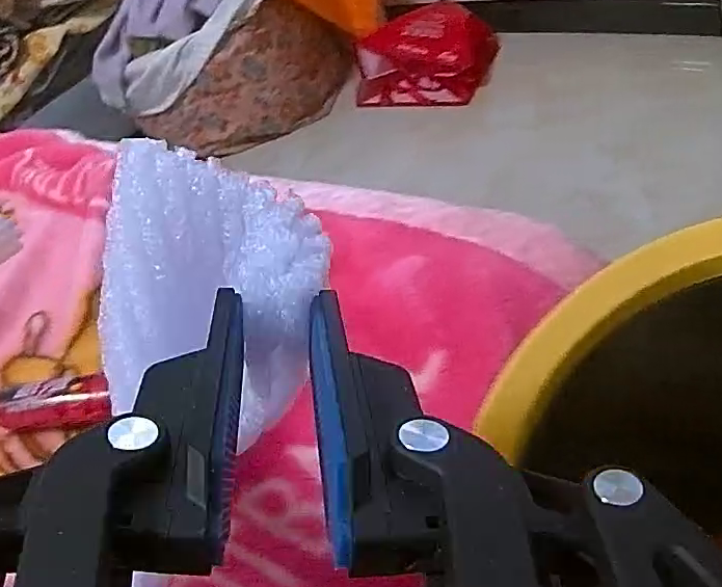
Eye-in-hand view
Query: The spot at (x=344, y=107) vs the spot at (x=666, y=31): how much deeper into the scene is the first? No need to be exact.
Result: 27 centimetres
Query: Calculate the distance from the spot at (x=88, y=181) to the spot at (x=666, y=31). No need to be exact.
Result: 134 centimetres
Query: What's the z-distance of the spot at (x=405, y=324) from the camera? No need to be exact.
Result: 34 centimetres
Query: Given the spot at (x=712, y=260) and the spot at (x=501, y=37), return the one farther from the camera.
Result: The spot at (x=501, y=37)
Query: Depth estimate for the spot at (x=139, y=72), please. No need to be exact.
Result: 141 centimetres
Query: What is the distance between the camera and the spot at (x=88, y=181)? No need to be exact.
Result: 56 centimetres
